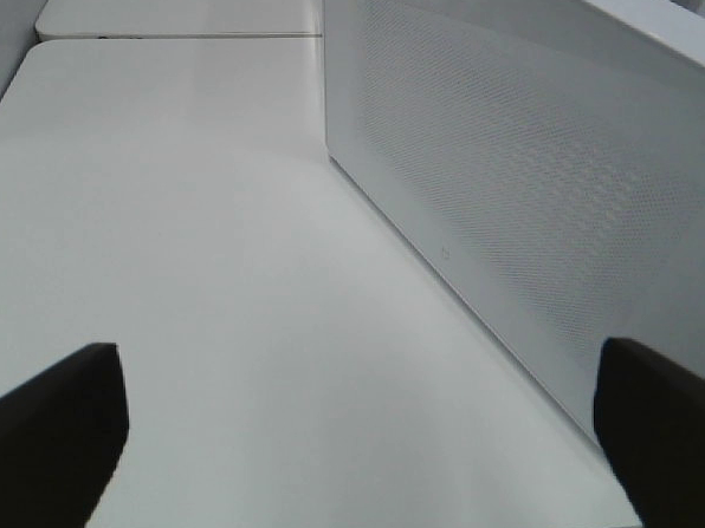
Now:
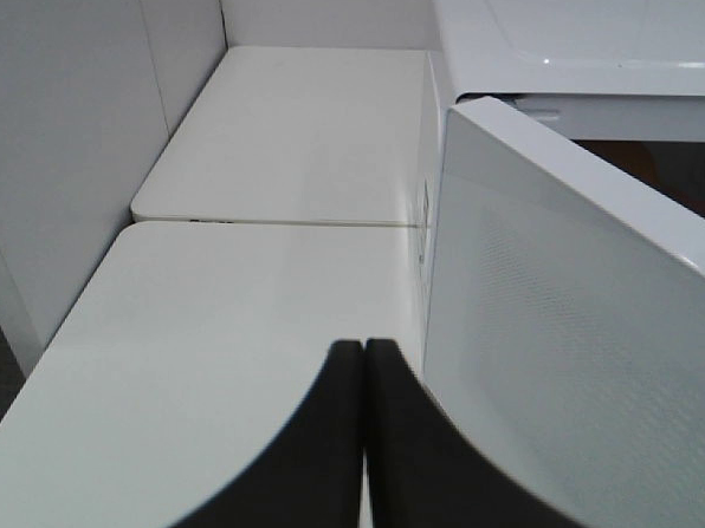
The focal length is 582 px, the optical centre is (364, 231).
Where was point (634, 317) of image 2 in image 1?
[463, 21]
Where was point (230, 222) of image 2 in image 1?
[138, 38]
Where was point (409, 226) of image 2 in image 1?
[317, 35]
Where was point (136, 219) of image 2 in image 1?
[42, 38]
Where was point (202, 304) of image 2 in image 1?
[119, 108]
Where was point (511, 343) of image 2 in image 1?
[386, 86]
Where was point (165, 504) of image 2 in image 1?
[105, 258]
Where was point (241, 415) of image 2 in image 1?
[167, 192]
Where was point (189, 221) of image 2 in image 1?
[97, 38]
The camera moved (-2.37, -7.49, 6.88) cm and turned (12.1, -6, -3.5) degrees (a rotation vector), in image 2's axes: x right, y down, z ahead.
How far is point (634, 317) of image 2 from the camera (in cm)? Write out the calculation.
Same point in image 1: (463, 21)
Lens distortion: small
Corrected for the turn = (463, 21) rotated by (-12.1, 6, 3.5) degrees = (529, 157)
Disparity in y = 157 - 317 = -160 px
Pixels from centre = 157 - 231 = -74 px
Depth = (focal length * move down - pixels from centre * move ahead) / disparity = (582 * (-7.49) - (-74) * 6.88) / (-160) = (-4359.18 - (-509.12)) / (-160) = -3850.06 / (-160) = 24.1 cm
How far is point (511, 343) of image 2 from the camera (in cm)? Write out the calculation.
Same point in image 1: (386, 86)
Lens distortion: small
Corrected for the turn = (386, 86) rotated by (-12.1, 6, 3.5) degrees = (451, 214)
Disparity in y = 214 - 343 = -129 px
Pixels from centre = 214 - 231 = -17 px
Depth = (focal length * move down - pixels from centre * move ahead) / disparity = (582 * (-7.49) - (-17) * 6.88) / (-129) = (-4359.18 - (-116.96)) / (-129) = -4242.22 / (-129) = 32.9 cm
